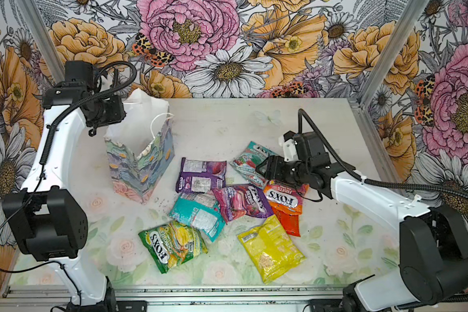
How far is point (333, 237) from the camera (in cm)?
89.0
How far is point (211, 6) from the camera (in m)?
0.98
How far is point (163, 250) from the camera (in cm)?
83.3
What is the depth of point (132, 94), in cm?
89.5
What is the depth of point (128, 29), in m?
1.03
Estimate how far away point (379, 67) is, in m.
1.13
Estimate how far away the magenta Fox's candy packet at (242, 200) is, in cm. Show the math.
True size ≈ 10.0 cm
Edges: (240, 184), (244, 216)
Size in the image = √((244 − 240)² + (216 − 184)²) = 32 px
Focal length ≈ 310 px
Distance from the camera = focal length × true size ÷ size in the image = 310 × 10.0 ÷ 32 = 96.9 cm
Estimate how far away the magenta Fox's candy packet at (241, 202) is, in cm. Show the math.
True size ≈ 16.4 cm
Edges: (215, 204), (267, 199)
Size in the image = √((267 − 215)² + (204 − 199)²) = 52 px
Distance from the camera = focal length × true size ÷ size in the image = 310 × 16.4 ÷ 52 = 97.8 cm
